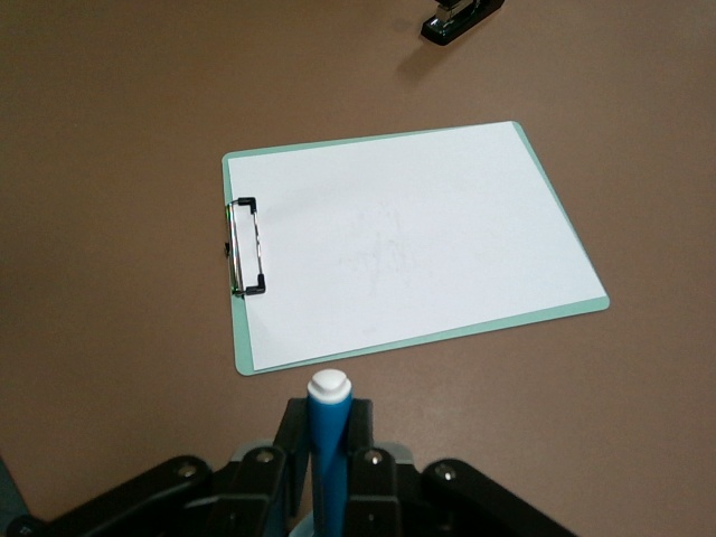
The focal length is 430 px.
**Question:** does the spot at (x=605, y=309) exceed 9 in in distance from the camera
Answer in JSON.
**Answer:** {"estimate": true}

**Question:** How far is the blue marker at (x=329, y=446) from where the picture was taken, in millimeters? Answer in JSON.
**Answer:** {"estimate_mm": 145}

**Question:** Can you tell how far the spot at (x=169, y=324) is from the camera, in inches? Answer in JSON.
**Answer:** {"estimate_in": 13.2}

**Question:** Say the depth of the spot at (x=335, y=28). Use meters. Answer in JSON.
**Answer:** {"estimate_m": 0.528}

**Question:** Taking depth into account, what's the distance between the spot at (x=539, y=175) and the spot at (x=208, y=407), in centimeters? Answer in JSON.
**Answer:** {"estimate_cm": 36.5}

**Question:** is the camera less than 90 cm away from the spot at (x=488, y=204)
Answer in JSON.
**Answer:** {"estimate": true}

